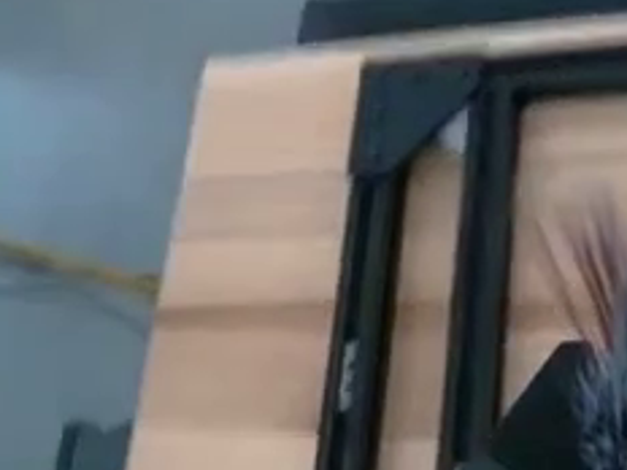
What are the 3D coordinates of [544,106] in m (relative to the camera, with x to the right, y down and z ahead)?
(0.107, -0.060, 0.396)

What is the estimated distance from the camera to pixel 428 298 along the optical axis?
0.401 metres

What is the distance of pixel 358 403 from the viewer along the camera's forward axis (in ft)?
1.262

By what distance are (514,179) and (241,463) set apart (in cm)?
18.2

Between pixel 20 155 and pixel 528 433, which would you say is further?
pixel 20 155

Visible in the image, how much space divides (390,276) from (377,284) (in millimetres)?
11

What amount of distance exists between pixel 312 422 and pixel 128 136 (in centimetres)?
144.3

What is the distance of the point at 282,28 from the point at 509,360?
138.9cm

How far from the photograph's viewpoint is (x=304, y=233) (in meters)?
0.448

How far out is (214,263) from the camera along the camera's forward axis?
46.9 cm

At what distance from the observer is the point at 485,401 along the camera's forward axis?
356 millimetres

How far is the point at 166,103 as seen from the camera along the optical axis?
176.7 cm

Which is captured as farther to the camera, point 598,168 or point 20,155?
point 20,155

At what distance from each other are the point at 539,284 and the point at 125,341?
1.292m

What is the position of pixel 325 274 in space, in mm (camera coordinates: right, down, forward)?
(8, 19, 434)

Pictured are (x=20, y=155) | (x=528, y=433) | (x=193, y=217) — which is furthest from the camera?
(x=20, y=155)

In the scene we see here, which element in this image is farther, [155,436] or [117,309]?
[117,309]

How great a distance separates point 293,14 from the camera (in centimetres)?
168.1

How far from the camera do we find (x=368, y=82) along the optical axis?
1.394 feet

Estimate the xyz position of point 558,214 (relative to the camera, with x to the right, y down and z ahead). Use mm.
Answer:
(108, -9, 380)

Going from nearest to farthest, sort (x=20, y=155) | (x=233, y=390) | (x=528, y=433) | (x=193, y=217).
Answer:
(x=528, y=433) < (x=233, y=390) < (x=193, y=217) < (x=20, y=155)

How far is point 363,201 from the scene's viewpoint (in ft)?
1.355

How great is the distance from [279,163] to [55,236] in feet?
4.629
